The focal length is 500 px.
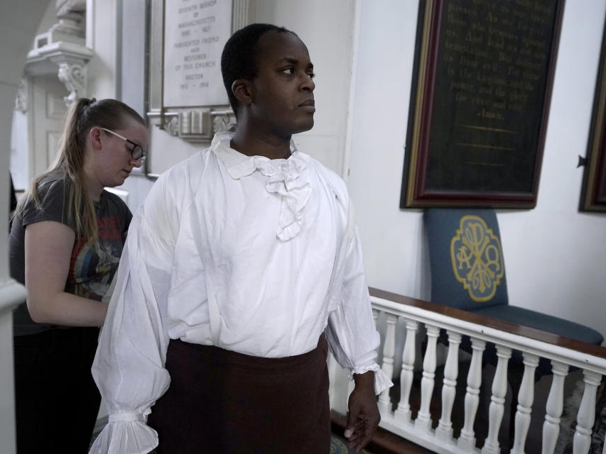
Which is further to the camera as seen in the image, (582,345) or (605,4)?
(605,4)

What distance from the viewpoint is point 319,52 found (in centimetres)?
200

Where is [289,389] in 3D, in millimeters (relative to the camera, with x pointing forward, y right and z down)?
(1050, -29, 344)

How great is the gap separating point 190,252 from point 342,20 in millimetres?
1304

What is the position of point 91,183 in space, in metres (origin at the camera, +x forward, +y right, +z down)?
(1.39, -0.60, -0.12)

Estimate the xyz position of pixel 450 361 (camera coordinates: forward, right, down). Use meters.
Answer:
(1.85, 0.55, 0.50)

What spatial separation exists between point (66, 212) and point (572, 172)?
9.89ft

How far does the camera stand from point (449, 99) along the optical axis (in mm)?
2351

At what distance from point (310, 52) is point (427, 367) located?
1314 millimetres

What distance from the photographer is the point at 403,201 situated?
2313 mm

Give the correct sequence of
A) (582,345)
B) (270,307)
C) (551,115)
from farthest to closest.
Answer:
1. (551,115)
2. (582,345)
3. (270,307)

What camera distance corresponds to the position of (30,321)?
1329 mm

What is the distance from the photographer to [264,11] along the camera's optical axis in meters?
2.14

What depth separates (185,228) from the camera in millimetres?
1022

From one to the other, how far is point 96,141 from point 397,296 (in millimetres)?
1250

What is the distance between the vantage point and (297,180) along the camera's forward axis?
1104mm

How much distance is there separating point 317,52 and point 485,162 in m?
1.13

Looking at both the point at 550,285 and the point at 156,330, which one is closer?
the point at 156,330

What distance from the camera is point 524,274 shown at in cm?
303

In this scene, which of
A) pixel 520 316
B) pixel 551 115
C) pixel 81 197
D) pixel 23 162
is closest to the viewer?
pixel 81 197

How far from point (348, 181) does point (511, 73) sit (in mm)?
1257

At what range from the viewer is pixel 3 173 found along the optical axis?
0.54 meters
